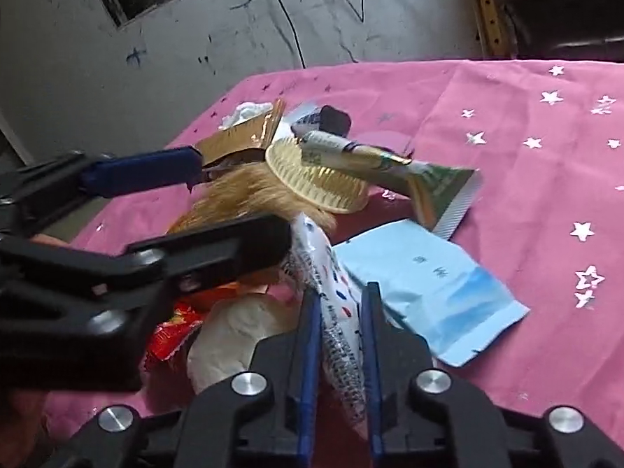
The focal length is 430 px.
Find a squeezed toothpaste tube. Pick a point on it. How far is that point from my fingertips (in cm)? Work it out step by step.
Where the fingertips would meet: at (342, 313), depth: about 12.9 cm
Squeezed toothpaste tube: at (439, 193), depth: about 20.0 cm
Forward = object depth - fingertip depth = 20.0 - 12.9 = 7.1 cm
Right of the fingertips: about 4.6 cm
Down from the fingertips: about -3.7 cm
Total distance = sqrt(forward^2 + right^2 + down^2) = sqrt(7.1^2 + 4.6^2 + (-3.7)^2) = 9.2 cm
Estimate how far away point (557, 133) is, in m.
0.23
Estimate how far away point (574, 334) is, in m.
0.14
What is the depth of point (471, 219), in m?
0.21
